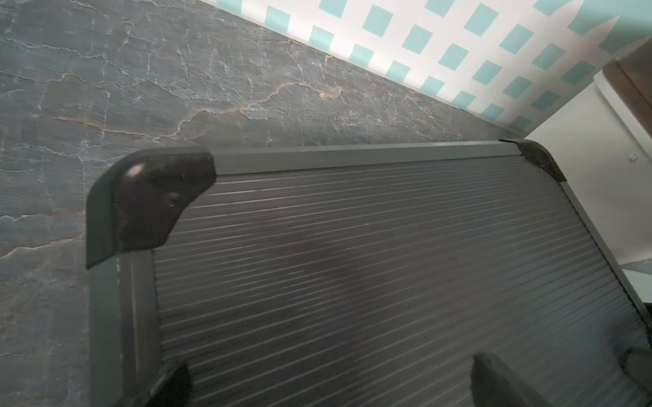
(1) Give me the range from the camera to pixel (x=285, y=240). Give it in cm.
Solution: Maybe 14.1 cm.
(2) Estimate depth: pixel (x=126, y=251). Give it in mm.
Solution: Roughly 111 mm from the viewpoint.
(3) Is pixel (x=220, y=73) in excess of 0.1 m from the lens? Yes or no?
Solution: Yes.
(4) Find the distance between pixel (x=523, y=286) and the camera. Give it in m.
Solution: The depth is 0.188 m.
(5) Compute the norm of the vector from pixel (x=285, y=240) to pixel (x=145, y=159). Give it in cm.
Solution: Close to 6.9 cm.
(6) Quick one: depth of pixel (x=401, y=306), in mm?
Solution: Around 150 mm.
